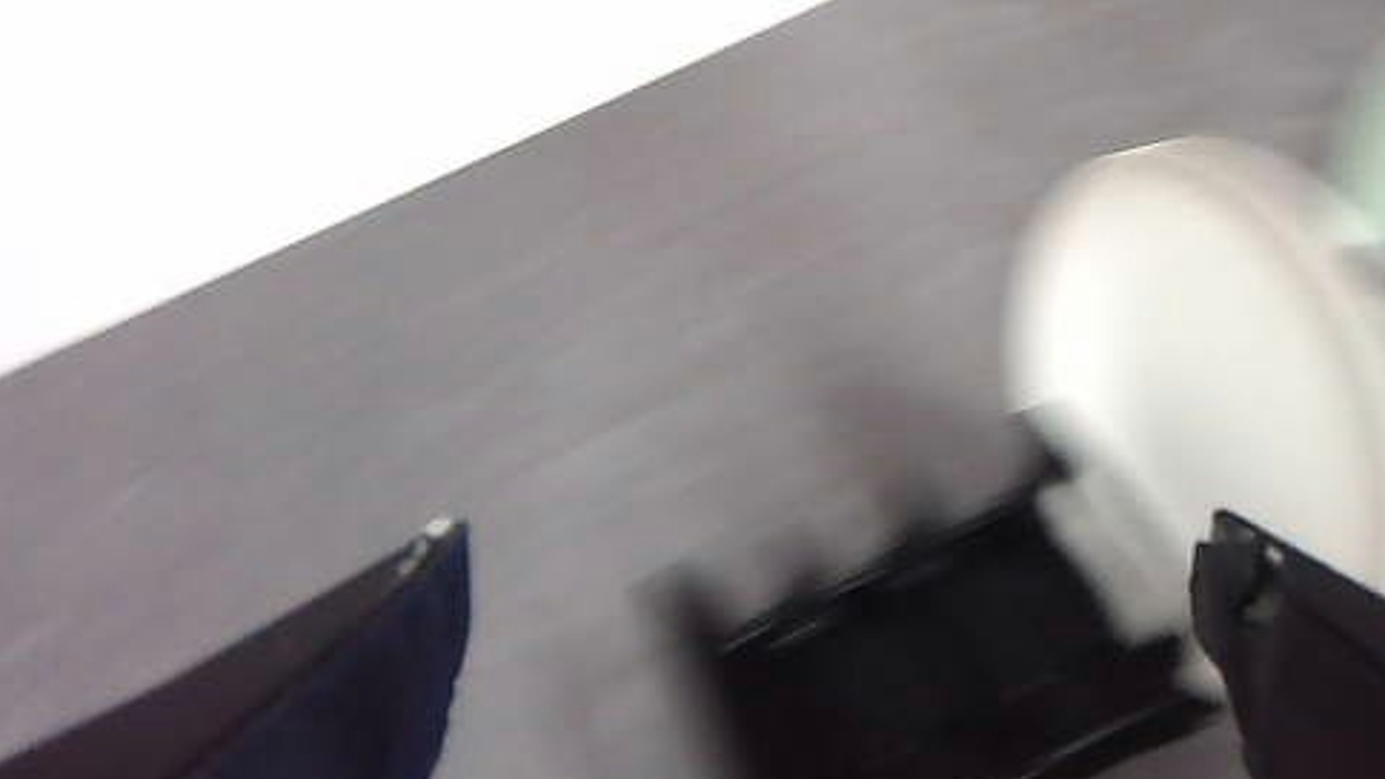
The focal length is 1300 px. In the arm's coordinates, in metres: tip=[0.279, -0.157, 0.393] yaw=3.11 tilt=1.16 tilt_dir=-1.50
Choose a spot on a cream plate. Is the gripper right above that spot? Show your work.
Cream plate: pixel (1217, 365)
Where the gripper would land: below the picture
Offset right in the picture ~ 0.084 m
Offset up in the picture ~ 0.252 m
Picture right, in the arm's axes = (cos(yaw), sin(yaw)) = (cos(3.11), sin(3.11)) = (-1.000, 0.032)
Picture up, in the arm's axes = (-sin(yaw), cos(yaw)) = (-0.032, -1.000)
Move = offset right * picture right + offset up * picture up = 0.084 * (-1.000, 0.032) + 0.252 * (-0.032, -1.000) = (-0.092, -0.249) m
Target = tip + move = (0.279, -0.157) + (-0.092, -0.249) = (0.187, -0.406) m
Length of the move = sqrt((-0.092)**2 + (-0.249)**2) = 0.265 m
Lined up (within 0.02 m)? 0.265 >= 0.02, so no
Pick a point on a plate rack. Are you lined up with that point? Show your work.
Plate rack: pixel (945, 683)
Where the gripper would land: below the picture
Offset right in the picture ~ -0.037 m
Offset up in the picture ~ 0.181 m
Picture right, in the arm's axes = (cos(yaw), sin(yaw)) = (cos(3.11), sin(3.11)) = (-1.000, 0.032)
Picture up, in the arm's axes = (-sin(yaw), cos(yaw)) = (-0.032, -1.000)
Move = offset right * picture right + offset up * picture up = -0.037 * (-1.000, 0.032) + 0.181 * (-0.032, -1.000) = (0.031, -0.182) m
Target = tip + move = (0.279, -0.157) + (0.031, -0.182) = (0.310, -0.339) m
Length of the move = sqrt(0.031**2 + (-0.182)**2) = 0.185 m
Lined up (within 0.02 m)? 0.185 >= 0.02, so no
